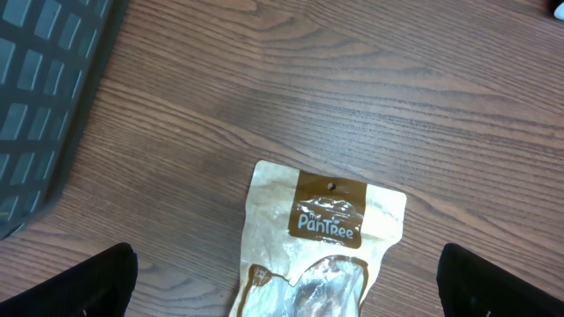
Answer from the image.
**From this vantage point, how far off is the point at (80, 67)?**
23.5 cm.

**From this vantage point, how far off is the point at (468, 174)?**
28.9 cm.

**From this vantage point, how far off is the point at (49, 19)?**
18.9 cm.

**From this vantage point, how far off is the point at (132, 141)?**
28.7 cm.

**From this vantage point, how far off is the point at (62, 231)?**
29.0 cm.

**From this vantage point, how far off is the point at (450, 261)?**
8.7 cm.

